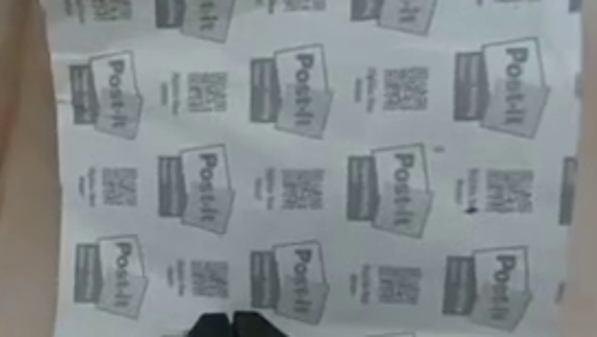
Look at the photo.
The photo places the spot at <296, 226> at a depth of 0.12 metres.
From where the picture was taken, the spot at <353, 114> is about 0.12 metres away.
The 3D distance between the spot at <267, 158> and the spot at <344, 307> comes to 0.03 metres.
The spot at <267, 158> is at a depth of 0.12 metres.
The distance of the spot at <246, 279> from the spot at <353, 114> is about 0.03 metres.
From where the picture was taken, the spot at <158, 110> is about 0.12 metres away.
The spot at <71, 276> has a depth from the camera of 0.13 metres.
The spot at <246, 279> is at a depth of 0.13 metres.
